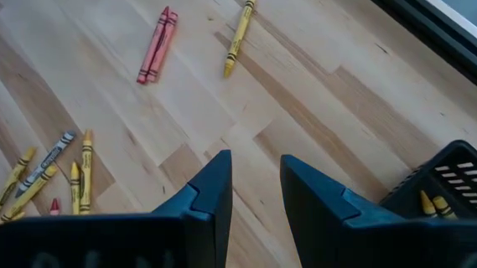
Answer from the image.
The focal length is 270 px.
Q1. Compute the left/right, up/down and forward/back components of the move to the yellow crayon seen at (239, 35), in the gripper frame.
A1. 0.9 centimeters left, 3.6 centimeters up, 20.2 centimeters forward.

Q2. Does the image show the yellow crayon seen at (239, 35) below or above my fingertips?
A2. Above.

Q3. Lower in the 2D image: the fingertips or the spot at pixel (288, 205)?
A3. The spot at pixel (288, 205).

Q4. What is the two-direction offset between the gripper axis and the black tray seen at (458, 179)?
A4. 16.8 centimeters right, 6.8 centimeters down.

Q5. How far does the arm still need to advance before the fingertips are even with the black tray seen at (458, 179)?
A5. 9.1 centimeters.

